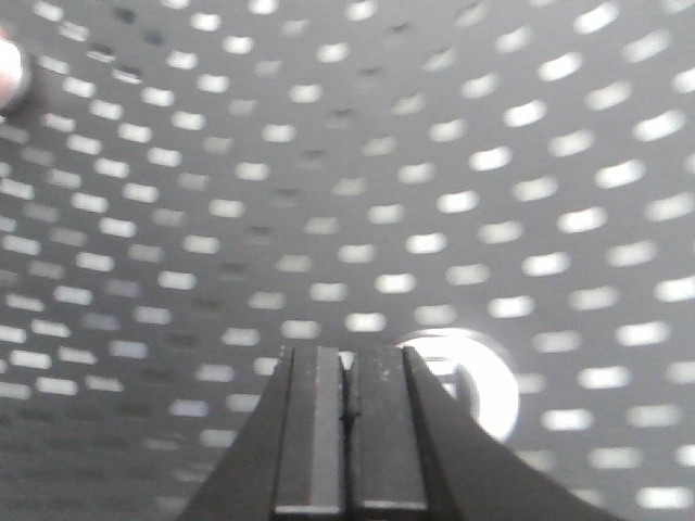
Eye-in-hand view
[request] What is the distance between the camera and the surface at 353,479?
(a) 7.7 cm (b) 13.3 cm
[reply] a
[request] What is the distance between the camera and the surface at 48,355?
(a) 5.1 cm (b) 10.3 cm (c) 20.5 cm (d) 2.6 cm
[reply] c
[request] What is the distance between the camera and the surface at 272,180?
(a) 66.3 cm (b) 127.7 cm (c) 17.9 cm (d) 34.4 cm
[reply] c
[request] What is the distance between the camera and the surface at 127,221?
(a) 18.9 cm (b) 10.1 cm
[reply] a
